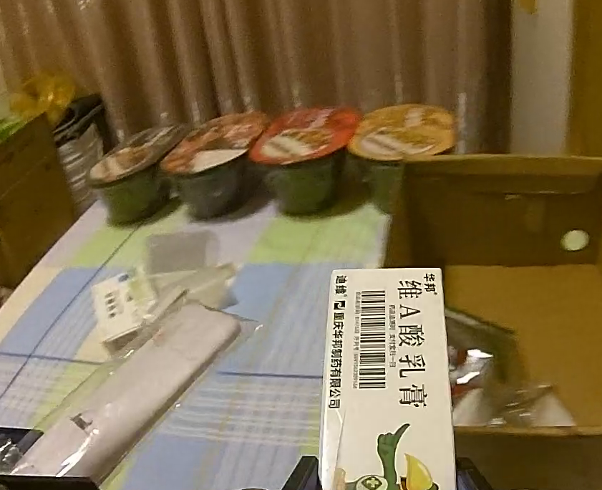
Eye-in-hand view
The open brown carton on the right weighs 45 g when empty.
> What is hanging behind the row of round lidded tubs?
A brownish curtain
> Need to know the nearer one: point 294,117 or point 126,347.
Point 126,347 is closer.
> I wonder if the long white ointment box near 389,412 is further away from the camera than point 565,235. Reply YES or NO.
NO
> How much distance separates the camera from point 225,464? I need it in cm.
Roughly 39.4cm from the viewpoint.
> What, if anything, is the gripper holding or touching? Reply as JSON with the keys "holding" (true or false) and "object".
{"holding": true, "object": "white medicine box with Chinese writing"}
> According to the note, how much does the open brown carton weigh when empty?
45 g
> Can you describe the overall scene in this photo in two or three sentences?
A table covered with a checked cloth in blue, green and white holds a row of four round lidded tubs, some plastic-wrapped items and an open brown carton. A white medicine box with Chinese writing and a barcode is in the foreground. A brownish curtain hangs at the back.
